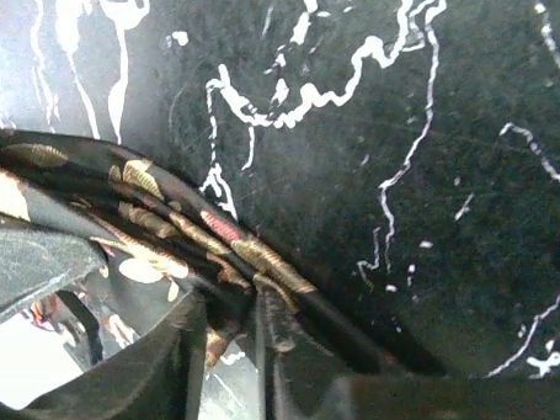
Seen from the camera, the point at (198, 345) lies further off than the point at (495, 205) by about 0.041 metres.
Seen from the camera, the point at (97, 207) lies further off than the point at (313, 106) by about 0.045 metres.
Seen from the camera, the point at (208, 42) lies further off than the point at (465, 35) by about 0.041 metres.
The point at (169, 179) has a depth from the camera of 0.156 metres.
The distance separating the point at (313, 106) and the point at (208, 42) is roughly 0.031 metres.
